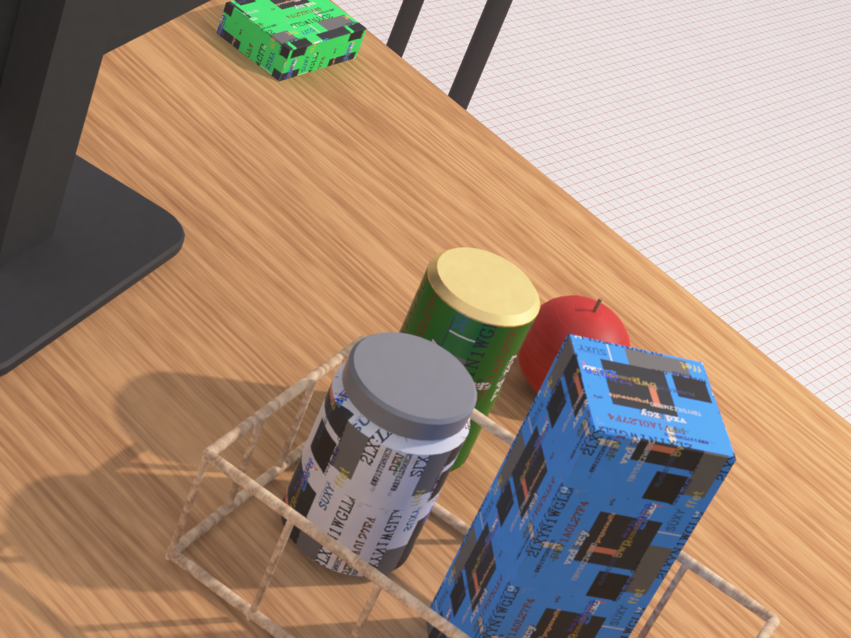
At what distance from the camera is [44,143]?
1001 mm

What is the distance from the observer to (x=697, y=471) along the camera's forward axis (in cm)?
81.1

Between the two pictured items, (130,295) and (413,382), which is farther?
(130,295)

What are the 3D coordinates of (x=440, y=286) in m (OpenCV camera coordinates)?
(0.008, -0.017, 0.977)

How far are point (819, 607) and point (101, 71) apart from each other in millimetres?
601

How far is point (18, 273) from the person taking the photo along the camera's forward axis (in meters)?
1.040

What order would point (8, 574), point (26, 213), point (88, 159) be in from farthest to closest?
1. point (88, 159)
2. point (26, 213)
3. point (8, 574)

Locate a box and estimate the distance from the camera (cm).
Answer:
[291,34], 133.2 cm

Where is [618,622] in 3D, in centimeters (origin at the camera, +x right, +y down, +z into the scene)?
(9.3, 14.6, 87.0)

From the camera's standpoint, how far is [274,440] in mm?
1020

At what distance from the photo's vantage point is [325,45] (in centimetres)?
134.8

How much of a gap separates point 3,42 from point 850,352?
178.3cm

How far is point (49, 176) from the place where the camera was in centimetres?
103.1

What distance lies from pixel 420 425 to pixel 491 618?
0.101 m

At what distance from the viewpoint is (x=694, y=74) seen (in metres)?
3.062

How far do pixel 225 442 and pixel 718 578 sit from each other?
0.868ft

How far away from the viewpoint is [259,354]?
1075 millimetres

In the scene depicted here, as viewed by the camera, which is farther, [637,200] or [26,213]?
[637,200]
